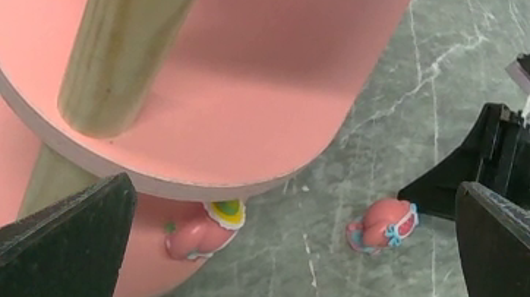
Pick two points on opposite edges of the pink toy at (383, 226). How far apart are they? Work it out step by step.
True span ~ 3.9 cm
Opposite edges: (367, 208), (400, 244)
Span in the image = sqrt((400 - 367)**2 + (244 - 208)**2) = 49 px
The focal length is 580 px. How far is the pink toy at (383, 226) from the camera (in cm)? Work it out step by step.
Depth = focal length * true span / span in the image = 580 * 3.9 / 49 = 46.2 cm
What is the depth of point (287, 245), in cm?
46.3
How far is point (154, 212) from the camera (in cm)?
38.8
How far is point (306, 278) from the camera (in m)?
0.46
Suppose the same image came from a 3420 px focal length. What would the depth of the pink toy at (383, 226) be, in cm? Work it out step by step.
Depth = focal length * true span / span in the image = 3420 * 3.9 / 49 = 272.2 cm
